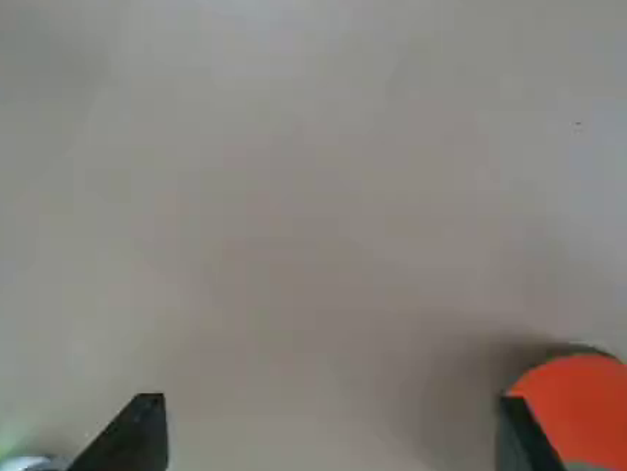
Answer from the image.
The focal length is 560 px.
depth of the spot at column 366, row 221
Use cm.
57.2 cm
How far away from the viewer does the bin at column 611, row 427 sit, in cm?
45.4 cm
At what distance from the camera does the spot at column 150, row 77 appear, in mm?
564 mm
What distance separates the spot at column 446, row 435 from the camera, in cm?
62.1 cm
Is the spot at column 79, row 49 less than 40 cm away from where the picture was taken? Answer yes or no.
no
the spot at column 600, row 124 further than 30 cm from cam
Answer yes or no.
yes
